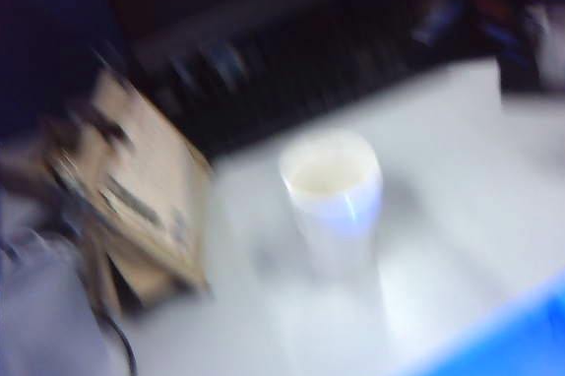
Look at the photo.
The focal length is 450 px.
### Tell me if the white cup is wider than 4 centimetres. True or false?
true

